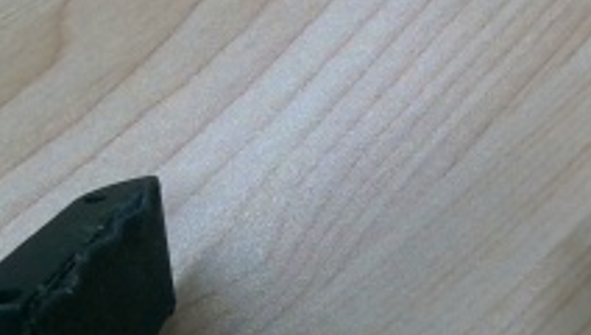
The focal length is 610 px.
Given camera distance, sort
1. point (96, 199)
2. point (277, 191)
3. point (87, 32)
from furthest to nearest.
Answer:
point (87, 32) → point (277, 191) → point (96, 199)

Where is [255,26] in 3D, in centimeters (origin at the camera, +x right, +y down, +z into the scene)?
(-0.8, -2.9, 13.2)

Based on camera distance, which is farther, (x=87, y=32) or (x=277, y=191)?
(x=87, y=32)

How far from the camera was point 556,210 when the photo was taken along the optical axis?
0.10 meters

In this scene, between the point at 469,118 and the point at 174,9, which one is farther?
the point at 174,9

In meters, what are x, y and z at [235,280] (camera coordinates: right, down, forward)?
(-0.010, 0.020, 0.105)

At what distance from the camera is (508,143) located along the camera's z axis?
0.11 meters

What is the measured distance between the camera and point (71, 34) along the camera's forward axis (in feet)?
0.44

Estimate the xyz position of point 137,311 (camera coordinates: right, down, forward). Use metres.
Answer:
(-0.021, 0.020, 0.084)

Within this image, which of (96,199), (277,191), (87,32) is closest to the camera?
(96,199)

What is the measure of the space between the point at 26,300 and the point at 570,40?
11.1 cm

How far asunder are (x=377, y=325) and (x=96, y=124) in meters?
0.07

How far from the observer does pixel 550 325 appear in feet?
0.31

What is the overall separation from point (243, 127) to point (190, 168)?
0.51 inches

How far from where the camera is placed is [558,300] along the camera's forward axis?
0.10 meters

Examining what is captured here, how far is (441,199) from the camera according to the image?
108 millimetres

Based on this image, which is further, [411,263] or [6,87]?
[6,87]

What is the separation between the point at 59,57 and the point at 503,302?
100 mm

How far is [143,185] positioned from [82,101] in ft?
0.14

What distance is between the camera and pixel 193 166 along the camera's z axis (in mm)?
117

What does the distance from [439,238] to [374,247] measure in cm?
1.1

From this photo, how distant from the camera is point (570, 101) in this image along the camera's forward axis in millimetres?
116

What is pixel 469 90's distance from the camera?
119 mm
